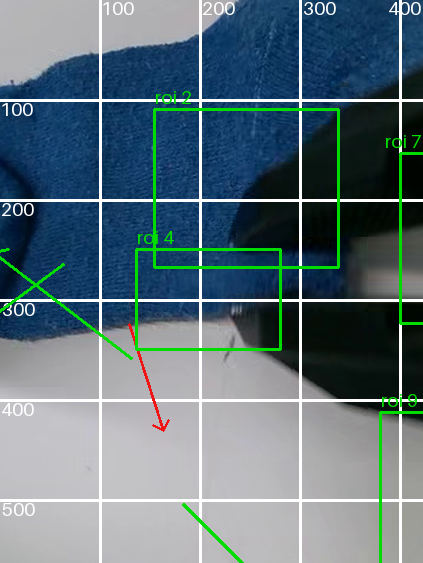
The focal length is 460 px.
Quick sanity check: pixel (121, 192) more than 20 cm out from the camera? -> No.
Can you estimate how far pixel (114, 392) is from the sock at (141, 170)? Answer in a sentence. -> The vector from the sock at (141, 170) to pixel (114, 392) has a length of 5.5 cm.
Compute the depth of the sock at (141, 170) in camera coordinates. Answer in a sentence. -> The camera's distance to the sock at (141, 170) comes out to 11.7 cm.
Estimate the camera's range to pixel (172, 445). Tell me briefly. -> Pixel (172, 445) appears at a camera distance of 9.8 cm.
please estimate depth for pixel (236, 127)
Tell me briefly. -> Pixel (236, 127) has a depth from the camera of 10.9 cm.
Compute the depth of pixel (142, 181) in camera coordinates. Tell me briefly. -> The depth of pixel (142, 181) is 11.6 cm.
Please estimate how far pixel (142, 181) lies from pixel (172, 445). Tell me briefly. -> The 3D distance between pixel (142, 181) and pixel (172, 445) comes to 6.4 cm.
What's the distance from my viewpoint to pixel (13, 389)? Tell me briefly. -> The camera is separated from pixel (13, 389) by 11.4 cm.
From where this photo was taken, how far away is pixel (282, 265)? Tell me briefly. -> The z-distance from the camera to pixel (282, 265) is 9.5 cm.
